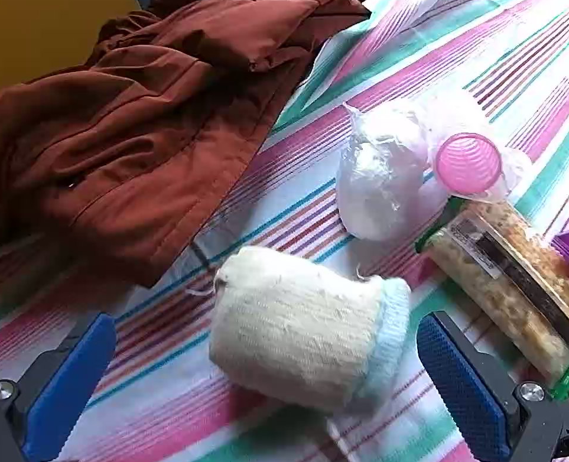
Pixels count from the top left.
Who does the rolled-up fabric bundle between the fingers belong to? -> Can't tell from the photo.
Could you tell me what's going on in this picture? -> A gripper with two blue fingers is over a striped cloth holding a rolled-up cream fabric bundle, a reddish-brown piece of cloth, a clear plastic item with a pink round part, and a packaged snack.
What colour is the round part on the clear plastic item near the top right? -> Pink.
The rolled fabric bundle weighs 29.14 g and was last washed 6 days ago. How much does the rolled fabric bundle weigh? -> 29.14 g
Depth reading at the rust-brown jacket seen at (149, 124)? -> 6.8 inches
